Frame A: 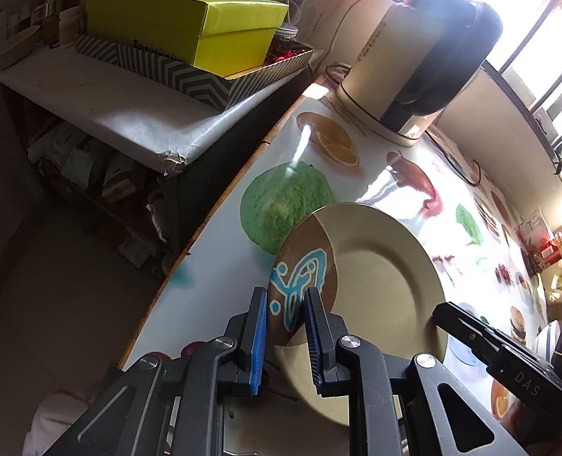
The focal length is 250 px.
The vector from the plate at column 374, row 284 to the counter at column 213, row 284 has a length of 10.4cm.
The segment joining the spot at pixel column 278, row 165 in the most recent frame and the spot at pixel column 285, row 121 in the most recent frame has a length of 6.7cm.
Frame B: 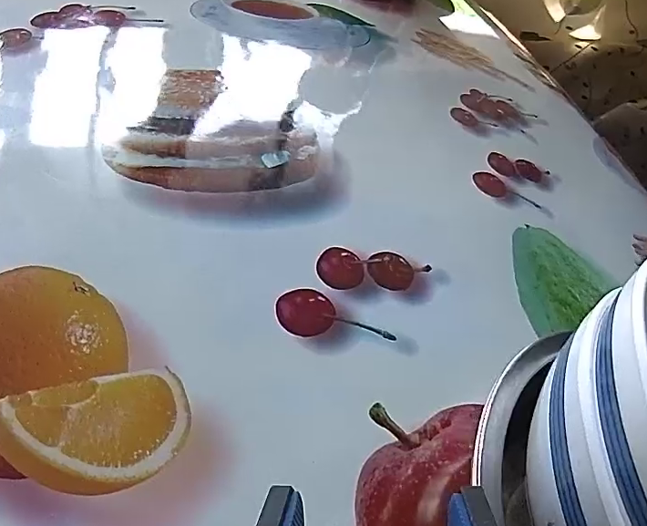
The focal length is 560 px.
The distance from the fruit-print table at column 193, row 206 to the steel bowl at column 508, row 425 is 12.8cm.
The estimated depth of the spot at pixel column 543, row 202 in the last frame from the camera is 28.7cm.
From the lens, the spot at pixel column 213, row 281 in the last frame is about 17.8cm away.
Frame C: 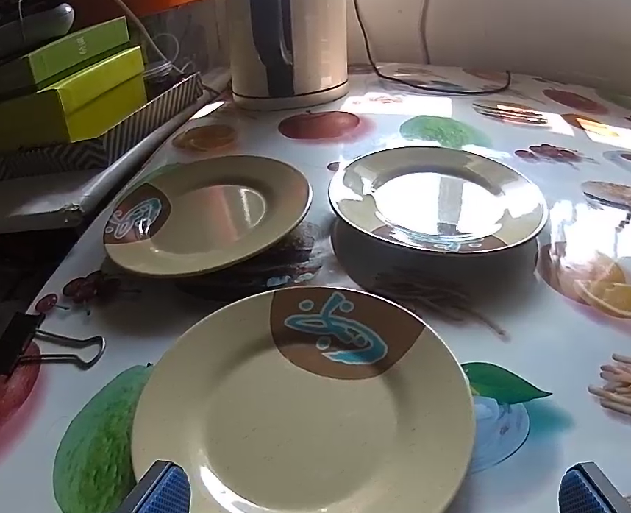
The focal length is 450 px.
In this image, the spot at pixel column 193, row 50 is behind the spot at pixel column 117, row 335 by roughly 43.7cm.
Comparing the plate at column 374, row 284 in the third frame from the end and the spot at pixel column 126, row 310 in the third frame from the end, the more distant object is the spot at pixel column 126, row 310 in the third frame from the end.
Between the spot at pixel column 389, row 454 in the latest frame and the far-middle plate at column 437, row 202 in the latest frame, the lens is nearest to the spot at pixel column 389, row 454 in the latest frame.
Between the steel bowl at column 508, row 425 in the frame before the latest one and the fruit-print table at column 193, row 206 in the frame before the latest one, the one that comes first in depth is the steel bowl.
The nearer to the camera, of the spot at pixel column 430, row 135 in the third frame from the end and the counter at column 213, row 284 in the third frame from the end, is the counter at column 213, row 284 in the third frame from the end.
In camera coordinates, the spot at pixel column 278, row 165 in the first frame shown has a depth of 19.6cm.
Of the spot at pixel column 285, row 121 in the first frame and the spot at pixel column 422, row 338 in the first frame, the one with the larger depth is the spot at pixel column 285, row 121 in the first frame.
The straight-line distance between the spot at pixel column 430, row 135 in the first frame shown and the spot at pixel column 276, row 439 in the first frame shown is 51.6cm.
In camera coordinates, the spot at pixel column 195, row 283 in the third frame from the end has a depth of 13.2cm.
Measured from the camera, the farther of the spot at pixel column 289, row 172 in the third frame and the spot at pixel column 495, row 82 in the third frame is the spot at pixel column 495, row 82 in the third frame.
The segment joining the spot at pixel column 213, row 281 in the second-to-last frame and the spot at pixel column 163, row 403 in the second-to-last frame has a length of 4.6cm.
